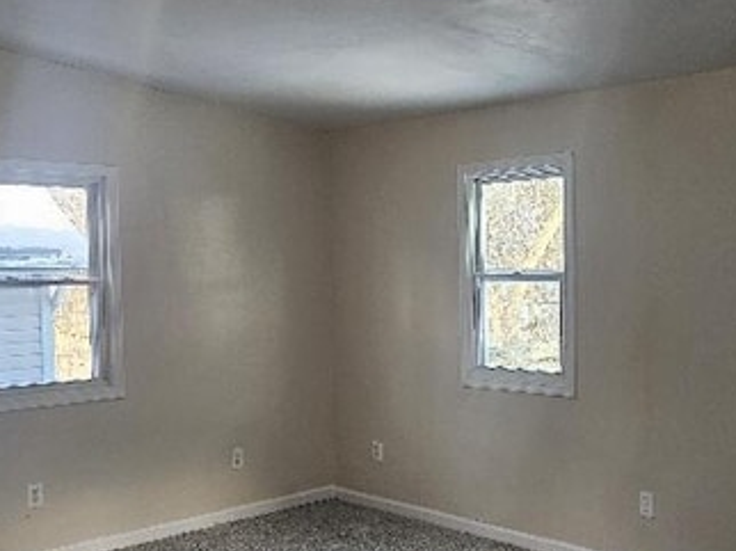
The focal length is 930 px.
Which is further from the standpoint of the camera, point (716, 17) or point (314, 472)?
point (314, 472)

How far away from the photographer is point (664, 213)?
13.6 ft

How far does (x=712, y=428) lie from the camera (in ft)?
13.0

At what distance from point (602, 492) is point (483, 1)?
7.92 feet

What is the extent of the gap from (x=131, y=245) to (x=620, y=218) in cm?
260

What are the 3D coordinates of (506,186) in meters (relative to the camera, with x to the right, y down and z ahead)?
(0.75, -0.48, 5.00)

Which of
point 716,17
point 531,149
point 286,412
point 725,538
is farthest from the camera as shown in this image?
point 286,412

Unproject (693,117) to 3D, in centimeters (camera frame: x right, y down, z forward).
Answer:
(144, -70, 403)

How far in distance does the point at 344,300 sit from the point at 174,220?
119 cm

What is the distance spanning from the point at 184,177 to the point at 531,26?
2.44 metres

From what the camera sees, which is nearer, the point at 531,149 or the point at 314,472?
the point at 531,149

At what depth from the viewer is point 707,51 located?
371 centimetres

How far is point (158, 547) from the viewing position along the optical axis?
5.01 metres

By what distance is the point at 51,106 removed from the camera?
4.90 m

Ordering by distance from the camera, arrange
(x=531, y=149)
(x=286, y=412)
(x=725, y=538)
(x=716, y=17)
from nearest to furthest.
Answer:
(x=716, y=17) → (x=725, y=538) → (x=531, y=149) → (x=286, y=412)

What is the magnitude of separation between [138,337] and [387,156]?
1.77m

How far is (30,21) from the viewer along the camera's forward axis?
4.27 m

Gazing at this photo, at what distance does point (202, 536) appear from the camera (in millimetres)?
5209

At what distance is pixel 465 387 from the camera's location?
16.9 feet

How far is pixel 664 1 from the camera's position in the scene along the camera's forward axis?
3206 mm

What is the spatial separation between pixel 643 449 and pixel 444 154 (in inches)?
78.6

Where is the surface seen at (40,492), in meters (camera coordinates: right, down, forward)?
(-1.65, 1.10, 4.81)

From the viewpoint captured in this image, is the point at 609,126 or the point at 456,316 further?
the point at 456,316
